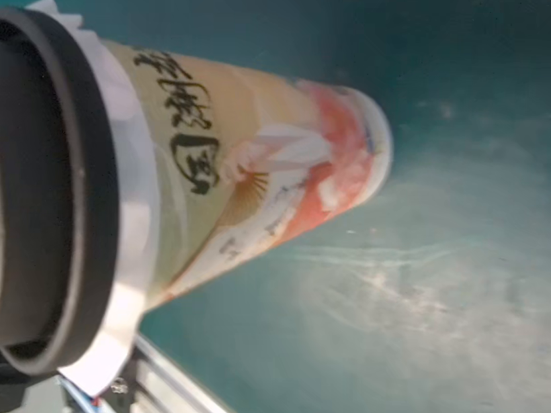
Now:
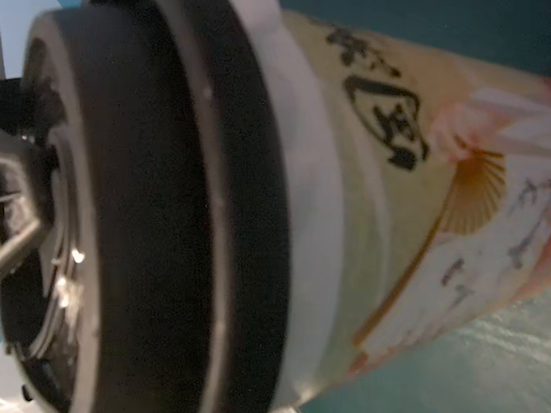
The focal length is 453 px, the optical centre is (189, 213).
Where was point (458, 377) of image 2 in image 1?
[286, 290]
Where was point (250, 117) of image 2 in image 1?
moved
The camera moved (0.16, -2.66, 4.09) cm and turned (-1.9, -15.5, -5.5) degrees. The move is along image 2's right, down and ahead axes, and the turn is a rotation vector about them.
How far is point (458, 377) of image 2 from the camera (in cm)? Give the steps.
In image 1: (286, 290)
Lens distortion: small, but non-square pixels can throw off triangulation
Depth ≈ 20.5 cm
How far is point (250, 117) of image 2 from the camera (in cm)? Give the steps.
In image 1: it moved, so can't triangulate
Depth ≈ 6.1 cm
